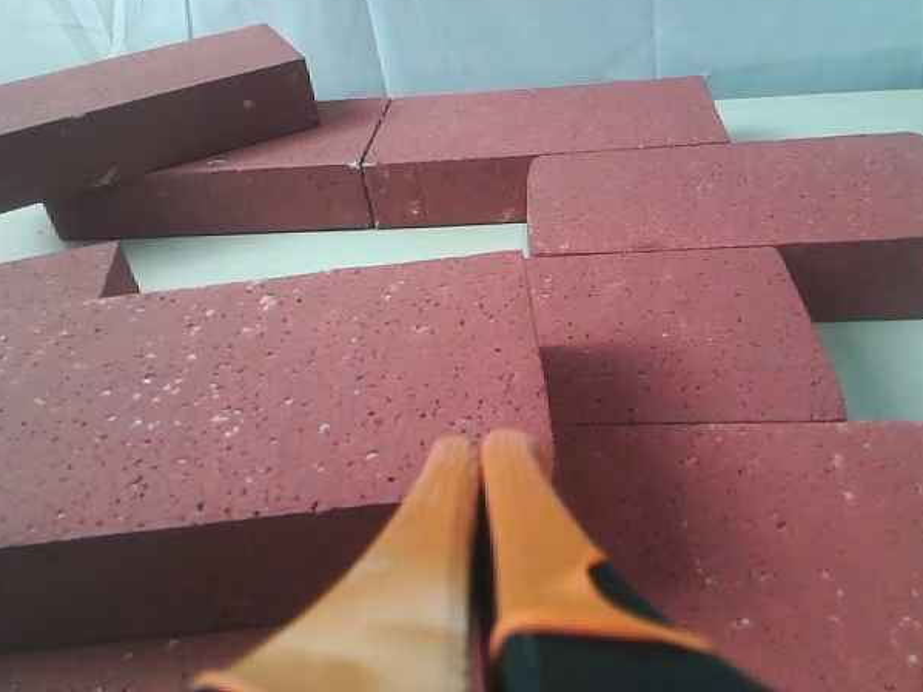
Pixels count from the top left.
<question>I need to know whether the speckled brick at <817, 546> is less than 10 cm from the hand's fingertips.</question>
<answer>No</answer>
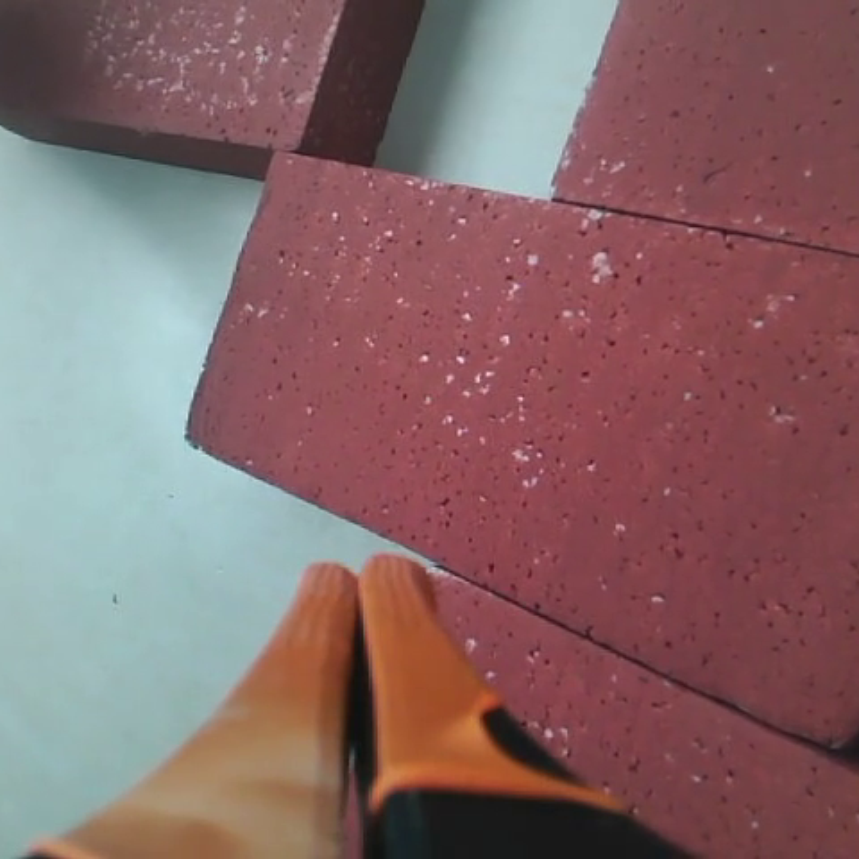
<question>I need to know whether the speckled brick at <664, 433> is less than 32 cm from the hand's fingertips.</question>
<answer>Yes</answer>
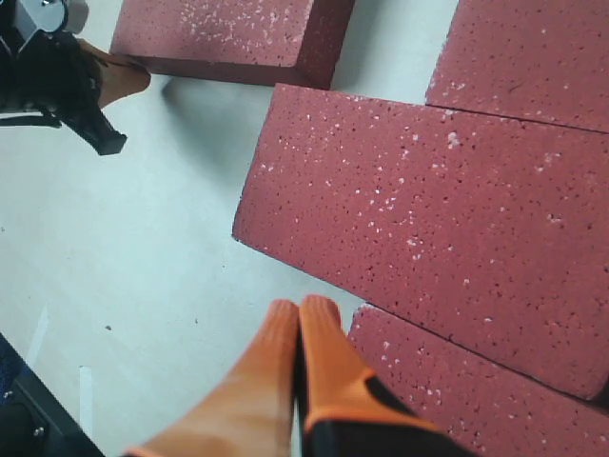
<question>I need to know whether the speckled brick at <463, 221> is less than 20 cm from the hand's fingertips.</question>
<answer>Yes</answer>
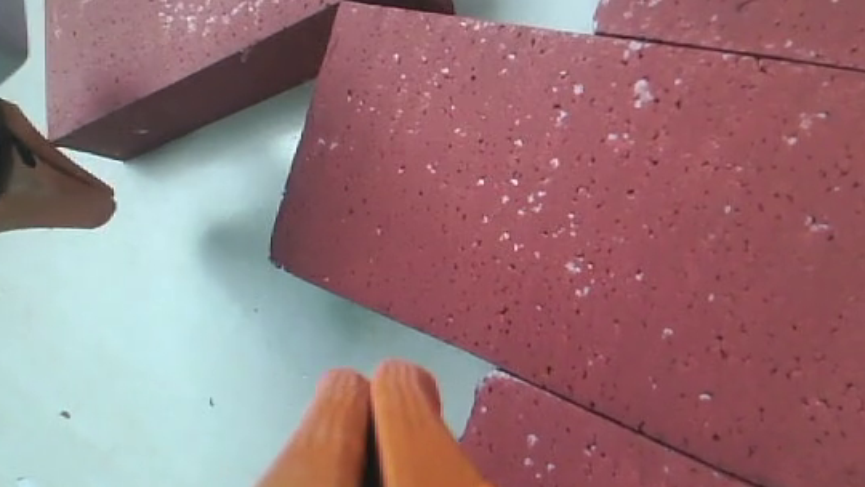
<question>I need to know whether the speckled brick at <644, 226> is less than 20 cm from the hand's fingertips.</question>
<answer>Yes</answer>
